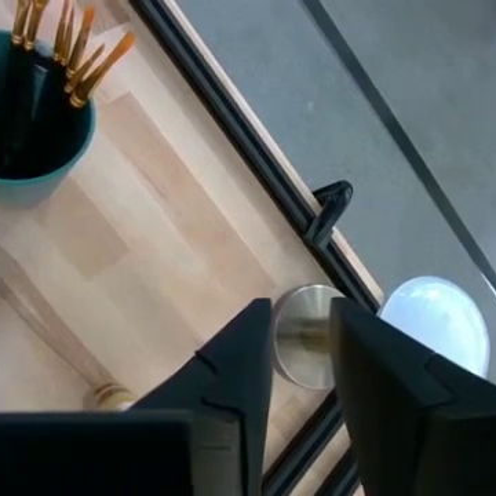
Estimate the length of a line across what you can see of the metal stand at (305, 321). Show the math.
True size ~ 9.2 cm
Edge pixels: (298, 384), (310, 286)
Apparent size = sqrt((310 - 298)**2 + (384 - 286)**2) = 99 px
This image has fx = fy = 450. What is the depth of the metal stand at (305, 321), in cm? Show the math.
Depth = focal length * true size / apparent size = 450 * 9.2 / 99 = 41.8 cm
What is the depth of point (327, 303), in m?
0.438
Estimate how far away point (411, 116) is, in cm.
178.2
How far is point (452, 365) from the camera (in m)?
0.070
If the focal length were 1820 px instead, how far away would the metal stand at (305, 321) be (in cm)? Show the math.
Depth = focal length * true size / apparent size = 1820 * 9.2 / 99 = 169.1 cm
